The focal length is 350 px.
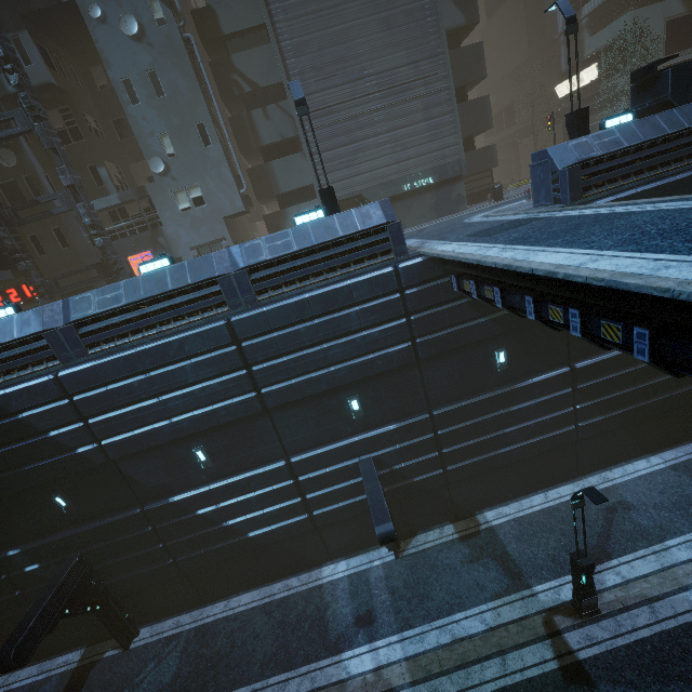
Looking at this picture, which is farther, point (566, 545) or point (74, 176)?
point (74, 176)

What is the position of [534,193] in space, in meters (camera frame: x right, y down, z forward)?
(7.52, -6.10, 13.79)

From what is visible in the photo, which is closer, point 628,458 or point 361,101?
point 628,458

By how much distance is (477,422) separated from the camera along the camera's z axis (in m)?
14.1

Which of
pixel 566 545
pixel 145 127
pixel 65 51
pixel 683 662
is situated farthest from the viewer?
pixel 65 51

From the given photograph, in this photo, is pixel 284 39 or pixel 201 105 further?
pixel 201 105

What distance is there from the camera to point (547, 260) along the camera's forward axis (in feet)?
21.4

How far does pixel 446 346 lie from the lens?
1291 cm

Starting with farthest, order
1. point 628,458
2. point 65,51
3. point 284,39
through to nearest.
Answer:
point 65,51 > point 284,39 > point 628,458

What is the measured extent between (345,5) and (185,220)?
48.2 feet

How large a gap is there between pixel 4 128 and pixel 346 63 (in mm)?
19450

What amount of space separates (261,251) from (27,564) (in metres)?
15.4

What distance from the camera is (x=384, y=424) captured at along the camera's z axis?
1399 centimetres

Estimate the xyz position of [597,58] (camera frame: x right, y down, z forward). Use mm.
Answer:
(22716, -25941, 31266)

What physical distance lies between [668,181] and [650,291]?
475 inches

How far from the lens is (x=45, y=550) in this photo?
1348cm

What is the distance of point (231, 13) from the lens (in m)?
20.2

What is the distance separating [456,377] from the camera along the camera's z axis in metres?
13.6

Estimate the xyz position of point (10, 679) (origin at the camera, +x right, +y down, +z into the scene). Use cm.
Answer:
(-1454, 1445, 1498)

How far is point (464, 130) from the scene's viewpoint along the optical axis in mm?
23641

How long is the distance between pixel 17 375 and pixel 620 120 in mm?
23603

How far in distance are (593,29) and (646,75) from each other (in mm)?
26537

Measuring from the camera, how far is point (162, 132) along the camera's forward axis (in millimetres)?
20297
